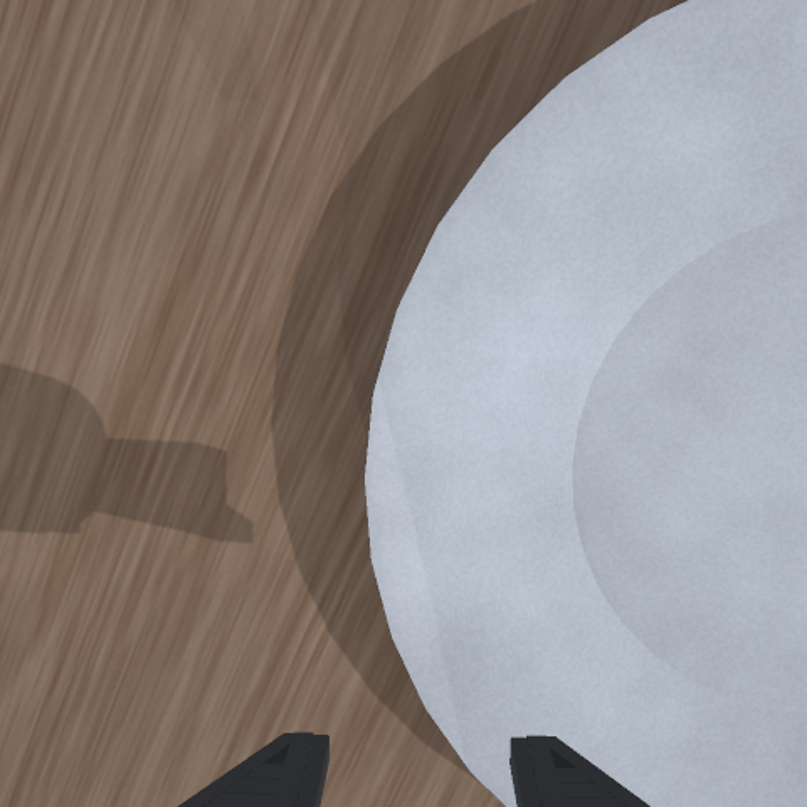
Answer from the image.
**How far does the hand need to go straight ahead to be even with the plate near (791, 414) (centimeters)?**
Approximately 4.2 centimeters.

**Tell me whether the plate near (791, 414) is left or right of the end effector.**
Right.

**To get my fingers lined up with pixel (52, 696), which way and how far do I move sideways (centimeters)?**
Left 8.2 centimeters.

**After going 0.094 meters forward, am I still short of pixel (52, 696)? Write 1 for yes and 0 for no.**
0

